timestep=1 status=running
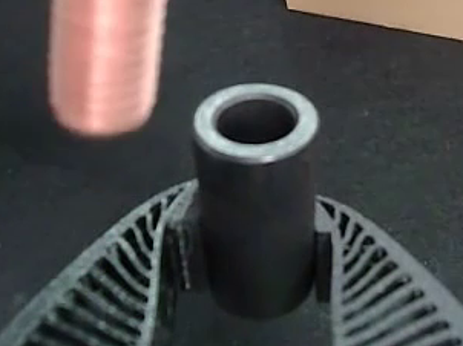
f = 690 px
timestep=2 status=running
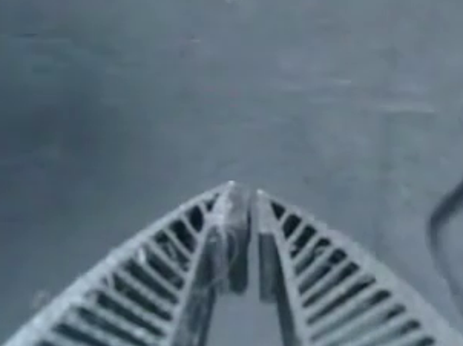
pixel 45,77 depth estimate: 28.6 centimetres
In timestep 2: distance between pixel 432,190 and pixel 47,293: 14.5 centimetres
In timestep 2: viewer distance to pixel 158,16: 28.7 centimetres
